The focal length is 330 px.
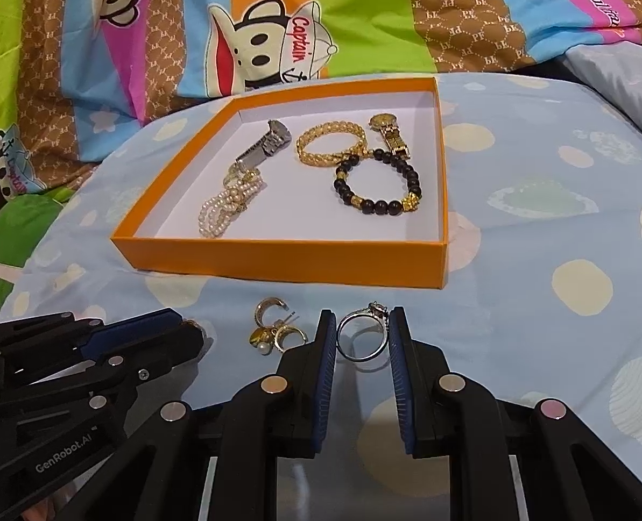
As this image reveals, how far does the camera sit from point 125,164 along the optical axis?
13.94 inches

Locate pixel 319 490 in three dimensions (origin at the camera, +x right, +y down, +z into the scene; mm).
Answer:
(-3, 87, 105)

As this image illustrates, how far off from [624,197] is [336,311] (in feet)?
0.66

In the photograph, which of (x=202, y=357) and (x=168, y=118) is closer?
(x=202, y=357)

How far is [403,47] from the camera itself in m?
0.39

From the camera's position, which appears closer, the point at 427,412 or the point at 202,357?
the point at 427,412

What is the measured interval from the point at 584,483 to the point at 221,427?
86 mm

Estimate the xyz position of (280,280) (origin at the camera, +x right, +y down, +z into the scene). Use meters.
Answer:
(-0.021, 0.010, 0.173)

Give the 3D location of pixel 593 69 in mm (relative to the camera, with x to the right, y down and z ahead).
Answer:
(303, -216, 235)

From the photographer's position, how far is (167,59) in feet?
1.58

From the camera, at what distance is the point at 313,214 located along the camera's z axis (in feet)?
0.68

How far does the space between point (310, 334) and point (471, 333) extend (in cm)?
7.2

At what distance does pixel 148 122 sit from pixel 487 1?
0.62 m

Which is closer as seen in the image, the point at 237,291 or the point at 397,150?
the point at 237,291

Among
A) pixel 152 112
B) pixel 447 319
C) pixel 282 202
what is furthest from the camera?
pixel 152 112

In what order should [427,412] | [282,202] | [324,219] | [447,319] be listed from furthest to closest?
[282,202], [324,219], [447,319], [427,412]

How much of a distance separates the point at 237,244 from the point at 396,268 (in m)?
0.08

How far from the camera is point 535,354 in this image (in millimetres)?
115

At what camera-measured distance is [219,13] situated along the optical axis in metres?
0.39

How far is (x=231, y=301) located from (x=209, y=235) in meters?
0.06

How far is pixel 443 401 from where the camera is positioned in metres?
0.07

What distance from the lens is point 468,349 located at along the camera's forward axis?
0.416 ft

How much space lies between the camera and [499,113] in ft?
0.80
